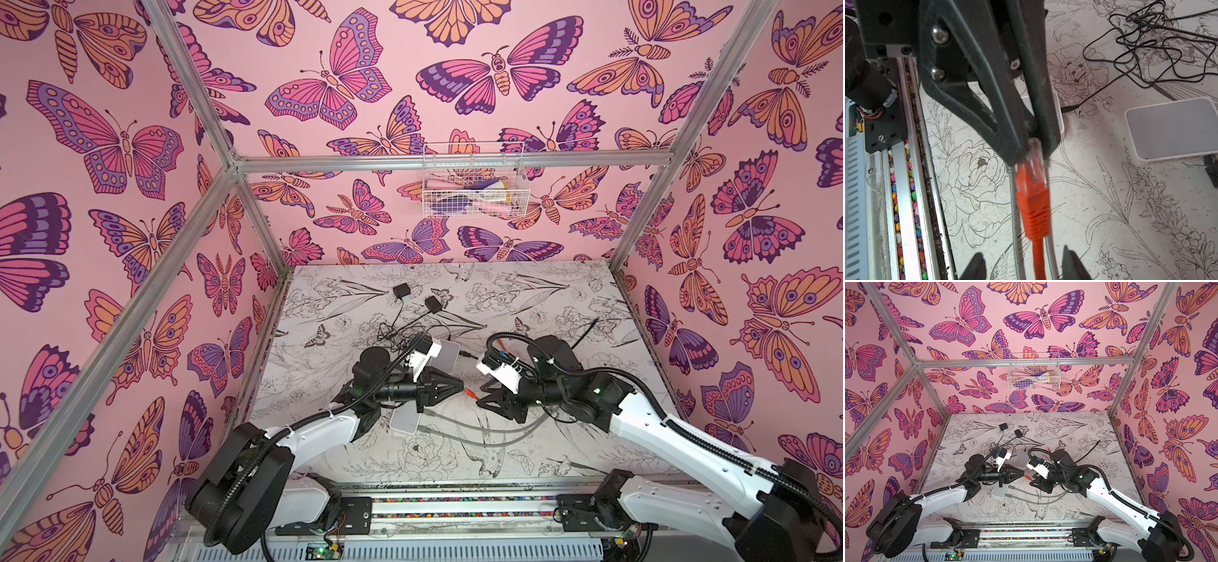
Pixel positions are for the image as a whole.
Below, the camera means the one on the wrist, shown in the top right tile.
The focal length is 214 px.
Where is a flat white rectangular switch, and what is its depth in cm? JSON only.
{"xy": [1176, 129], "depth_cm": 25.6}
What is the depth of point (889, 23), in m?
0.102
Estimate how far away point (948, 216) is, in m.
0.294
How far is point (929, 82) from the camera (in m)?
0.113
